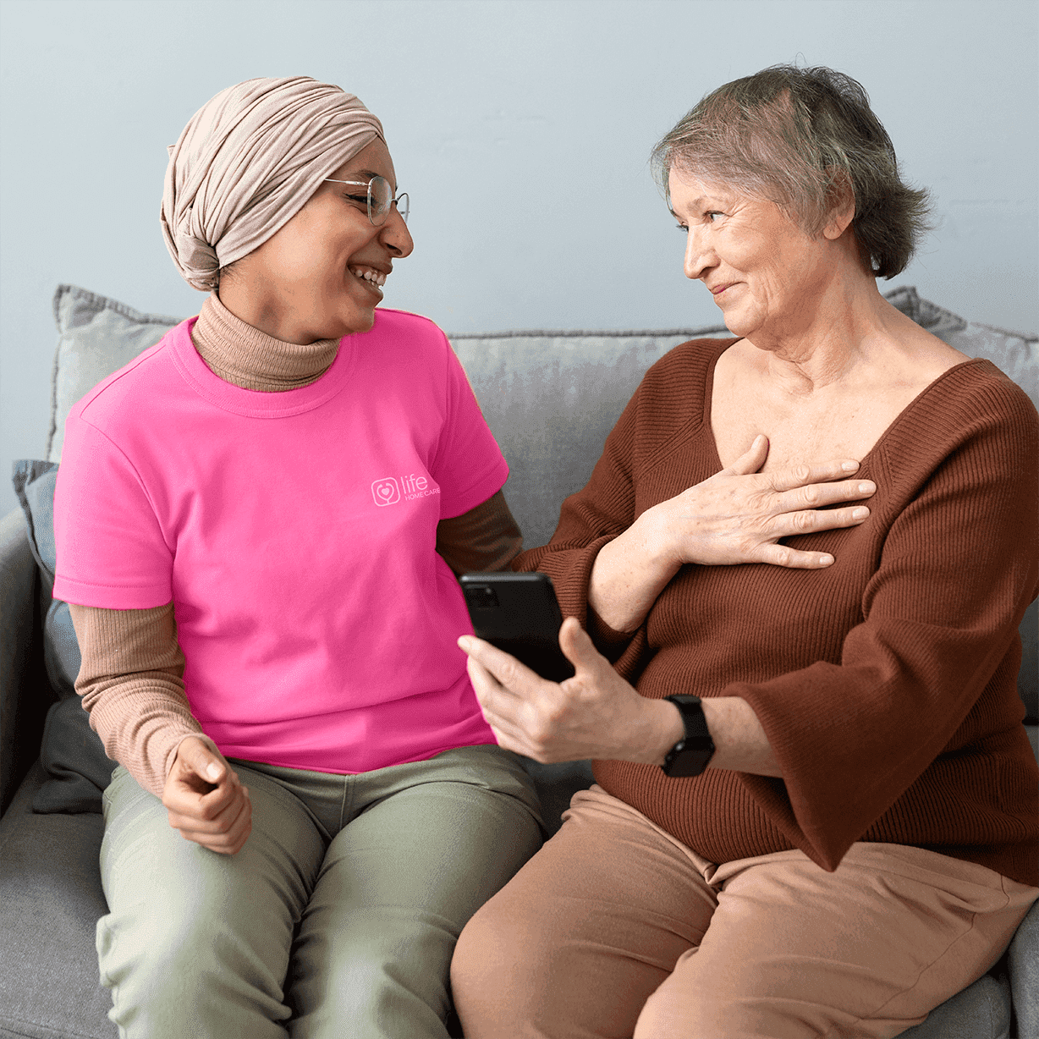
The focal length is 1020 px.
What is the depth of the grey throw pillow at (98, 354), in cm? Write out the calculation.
Endpoints: (173, 317), (49, 460)
Physical span ≈ 31.6 cm
Span in the image = √((173 − 49)² + (460 − 317)²) = 189 px
Distance from the camera = focal length × physical span / span in the image = 1020 × 31.6 / 189 = 170.5 cm
